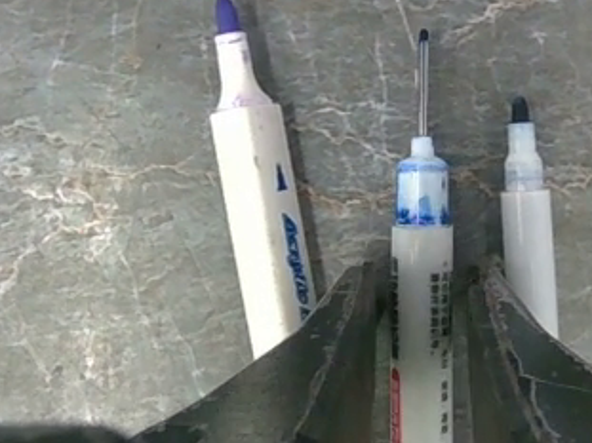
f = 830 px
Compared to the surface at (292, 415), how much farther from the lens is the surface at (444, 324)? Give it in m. It's 0.062 m deeper.
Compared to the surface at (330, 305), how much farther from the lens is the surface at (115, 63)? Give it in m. It's 0.037 m deeper.
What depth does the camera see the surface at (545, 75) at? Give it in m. It's 0.148 m away.
